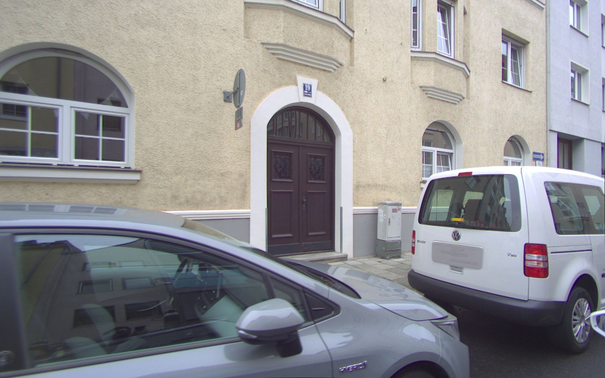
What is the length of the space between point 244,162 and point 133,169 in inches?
69.4

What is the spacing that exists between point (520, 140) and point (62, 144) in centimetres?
1265

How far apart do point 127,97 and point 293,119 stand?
4.80 meters

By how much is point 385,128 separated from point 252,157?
345 centimetres

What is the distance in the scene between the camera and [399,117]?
756 centimetres

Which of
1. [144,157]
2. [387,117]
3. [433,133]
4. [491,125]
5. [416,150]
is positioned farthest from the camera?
[433,133]

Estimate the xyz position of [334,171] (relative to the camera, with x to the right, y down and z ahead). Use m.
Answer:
(0.65, -0.40, 6.76)

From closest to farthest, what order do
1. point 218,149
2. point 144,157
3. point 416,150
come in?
1. point 144,157
2. point 218,149
3. point 416,150

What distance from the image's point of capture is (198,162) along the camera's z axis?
5144mm

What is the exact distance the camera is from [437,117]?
27.6ft

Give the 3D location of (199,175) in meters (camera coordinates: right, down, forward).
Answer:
(-1.74, -0.25, 5.14)

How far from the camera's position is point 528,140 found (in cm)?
1084

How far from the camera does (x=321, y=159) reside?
675 centimetres

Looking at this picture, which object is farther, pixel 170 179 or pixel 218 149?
pixel 218 149

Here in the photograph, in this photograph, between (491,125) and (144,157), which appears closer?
(144,157)

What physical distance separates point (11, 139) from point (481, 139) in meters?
13.1

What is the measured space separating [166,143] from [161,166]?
14.3 inches

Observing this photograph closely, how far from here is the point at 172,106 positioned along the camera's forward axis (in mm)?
4932

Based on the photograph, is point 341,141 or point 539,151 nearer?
point 341,141

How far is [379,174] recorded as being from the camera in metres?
7.21

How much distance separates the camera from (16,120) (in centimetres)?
822

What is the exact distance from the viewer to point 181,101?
503 cm

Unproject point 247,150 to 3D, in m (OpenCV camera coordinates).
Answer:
(-1.04, -0.70, 5.59)
